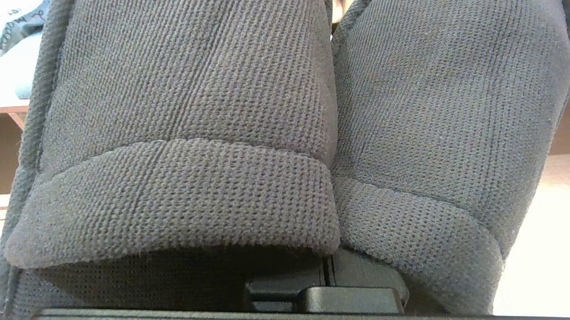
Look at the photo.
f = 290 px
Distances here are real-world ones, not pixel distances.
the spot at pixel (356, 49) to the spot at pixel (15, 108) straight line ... 84.3 centimeters
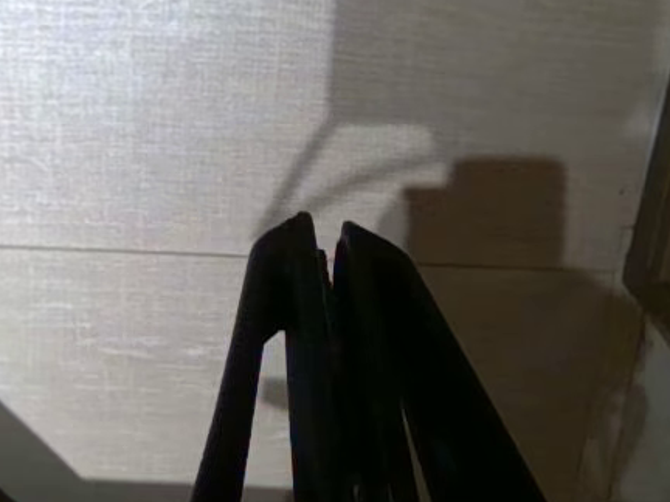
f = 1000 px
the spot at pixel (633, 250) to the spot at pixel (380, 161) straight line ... 12.7 centimeters
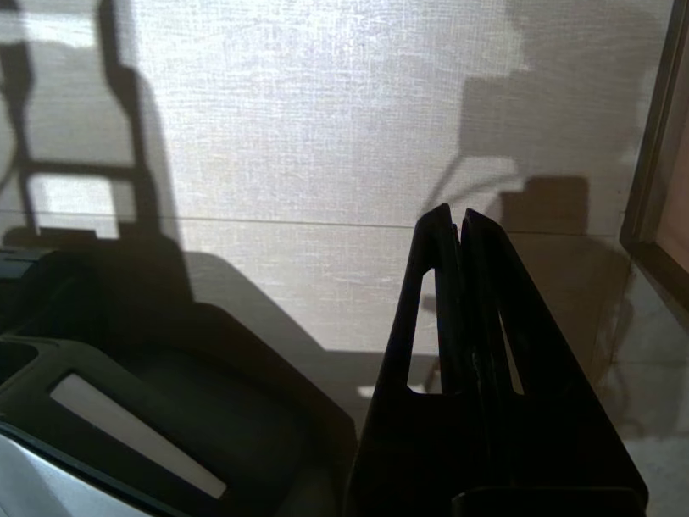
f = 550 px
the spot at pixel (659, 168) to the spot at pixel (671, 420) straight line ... 28.6 centimeters
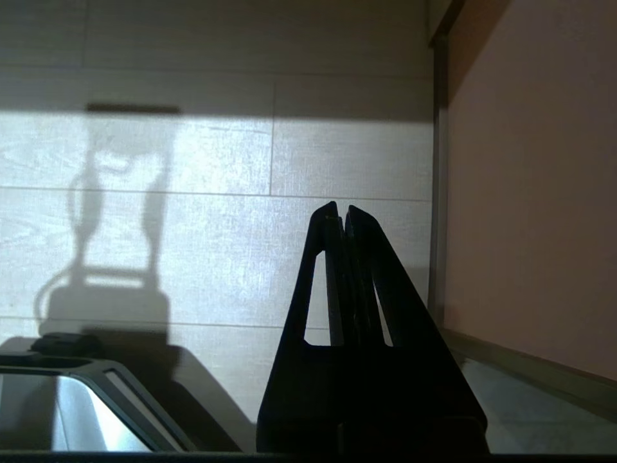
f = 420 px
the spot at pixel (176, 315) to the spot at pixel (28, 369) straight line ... 25.5 centimeters
